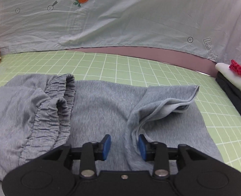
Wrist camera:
Operator: Farther one, the grey garment @ (103,110) or the elastic waistband @ (60,103)?
Robot: The grey garment lies farther out.
Operator: Let me know the depth of the surface at (33,137). I need it in cm.
Robot: The depth is 12.6 centimeters.
Operator: Let me know the depth of the surface at (79,51). I need it in cm.
Robot: I'd estimate 42.7 centimeters.
Operator: Please tell me the depth of the pale printed sheet @ (123,19) as seen from the camera. I need it in cm.
Robot: It's about 38.3 centimeters away.
